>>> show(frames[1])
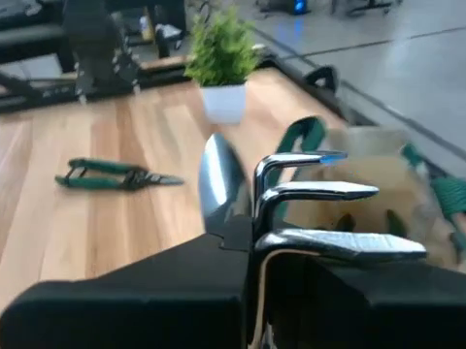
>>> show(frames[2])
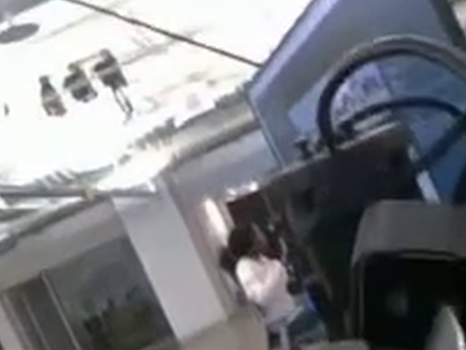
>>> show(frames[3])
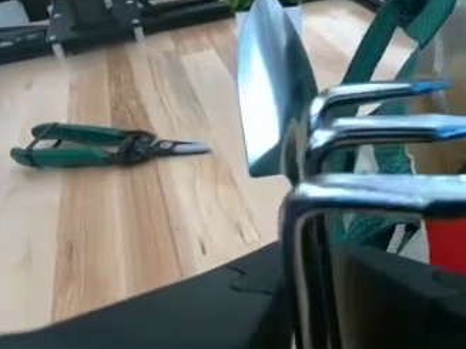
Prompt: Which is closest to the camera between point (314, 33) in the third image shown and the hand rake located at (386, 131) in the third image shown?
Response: the hand rake located at (386, 131) in the third image shown

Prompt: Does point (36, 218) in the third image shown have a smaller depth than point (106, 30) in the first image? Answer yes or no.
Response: yes

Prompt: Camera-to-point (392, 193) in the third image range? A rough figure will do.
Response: 7 cm

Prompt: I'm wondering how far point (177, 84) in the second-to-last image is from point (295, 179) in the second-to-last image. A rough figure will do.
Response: 495 cm

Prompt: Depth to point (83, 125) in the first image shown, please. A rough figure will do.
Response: 55 cm

